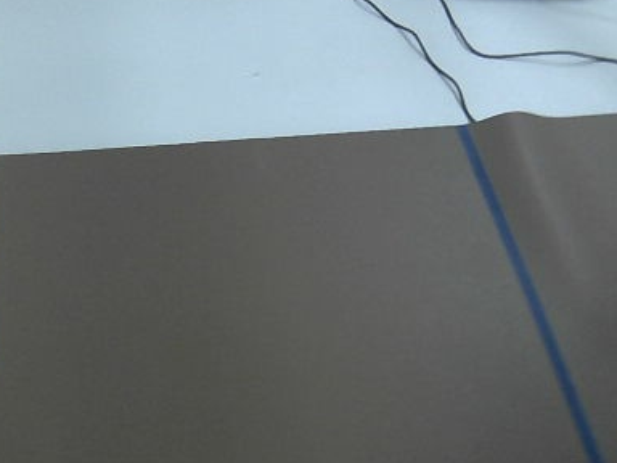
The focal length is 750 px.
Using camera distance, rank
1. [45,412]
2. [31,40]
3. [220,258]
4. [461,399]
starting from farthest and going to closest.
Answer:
[31,40] > [220,258] > [461,399] > [45,412]

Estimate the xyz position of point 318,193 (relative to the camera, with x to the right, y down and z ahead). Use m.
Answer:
(0.009, -0.031, 0.609)

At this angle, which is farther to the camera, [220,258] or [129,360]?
[220,258]

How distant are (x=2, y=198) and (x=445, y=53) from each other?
0.551m

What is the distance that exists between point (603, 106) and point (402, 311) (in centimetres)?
47.9

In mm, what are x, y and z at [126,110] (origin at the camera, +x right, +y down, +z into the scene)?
(-188, -125, 787)

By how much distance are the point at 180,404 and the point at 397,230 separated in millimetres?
220

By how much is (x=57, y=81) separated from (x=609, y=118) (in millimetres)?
559

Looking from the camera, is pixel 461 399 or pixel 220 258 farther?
pixel 220 258

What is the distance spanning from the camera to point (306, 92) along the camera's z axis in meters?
0.835

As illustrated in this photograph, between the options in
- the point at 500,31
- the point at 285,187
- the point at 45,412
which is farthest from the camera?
the point at 500,31

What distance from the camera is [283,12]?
918 millimetres

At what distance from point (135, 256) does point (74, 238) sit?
4.7 cm

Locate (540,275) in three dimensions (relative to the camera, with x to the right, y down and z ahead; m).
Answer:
(0.184, 0.035, 0.584)

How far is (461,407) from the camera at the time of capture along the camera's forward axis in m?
0.507

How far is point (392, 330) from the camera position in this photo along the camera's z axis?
53.9cm

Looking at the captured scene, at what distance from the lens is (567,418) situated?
511 millimetres

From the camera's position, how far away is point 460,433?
19.52 inches

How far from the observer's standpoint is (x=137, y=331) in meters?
0.516

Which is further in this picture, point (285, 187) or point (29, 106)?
point (29, 106)

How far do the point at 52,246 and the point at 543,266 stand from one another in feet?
1.234

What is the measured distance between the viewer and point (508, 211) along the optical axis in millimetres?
621

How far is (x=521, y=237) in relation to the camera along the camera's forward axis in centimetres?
60.6
